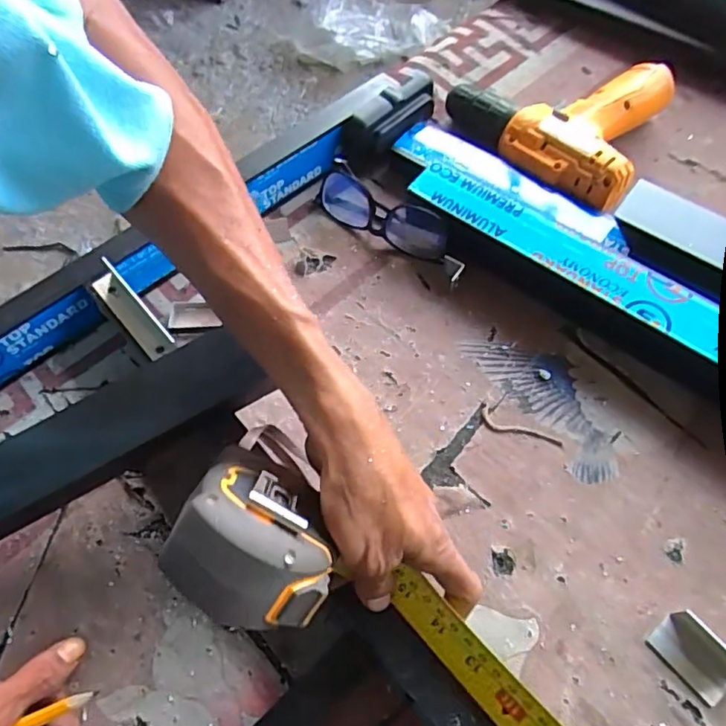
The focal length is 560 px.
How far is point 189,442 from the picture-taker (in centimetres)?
38.3

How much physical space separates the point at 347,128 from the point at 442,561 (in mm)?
382

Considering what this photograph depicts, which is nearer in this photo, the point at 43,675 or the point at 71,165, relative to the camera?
the point at 71,165

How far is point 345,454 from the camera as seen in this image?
25.6cm

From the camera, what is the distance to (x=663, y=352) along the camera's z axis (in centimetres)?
43.1

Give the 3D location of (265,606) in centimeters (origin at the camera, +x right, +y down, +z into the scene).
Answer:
(-4.3, 10.8, 24.6)

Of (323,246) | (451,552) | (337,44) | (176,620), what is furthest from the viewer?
(337,44)

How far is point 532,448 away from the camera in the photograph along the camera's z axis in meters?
0.412

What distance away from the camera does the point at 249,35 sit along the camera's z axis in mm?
1743

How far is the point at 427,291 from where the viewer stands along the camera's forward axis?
475 millimetres

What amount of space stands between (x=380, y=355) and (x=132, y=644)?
0.866 ft

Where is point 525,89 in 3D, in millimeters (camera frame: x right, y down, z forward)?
(172, -290, 591)

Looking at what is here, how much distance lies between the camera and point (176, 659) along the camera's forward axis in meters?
0.354

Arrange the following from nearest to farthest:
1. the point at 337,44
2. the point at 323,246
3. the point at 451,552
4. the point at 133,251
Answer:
the point at 451,552
the point at 133,251
the point at 323,246
the point at 337,44

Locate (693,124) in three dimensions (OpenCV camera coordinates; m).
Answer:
(0.326, -0.235, 0.550)

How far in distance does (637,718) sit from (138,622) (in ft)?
1.031

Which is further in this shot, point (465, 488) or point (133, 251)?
point (133, 251)

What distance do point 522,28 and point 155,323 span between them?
0.544 metres

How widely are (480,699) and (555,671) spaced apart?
0.251 ft

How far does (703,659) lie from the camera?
1.132 feet

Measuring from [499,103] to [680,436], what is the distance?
0.333m

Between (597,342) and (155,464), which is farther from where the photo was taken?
(597,342)

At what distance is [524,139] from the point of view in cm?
49.9
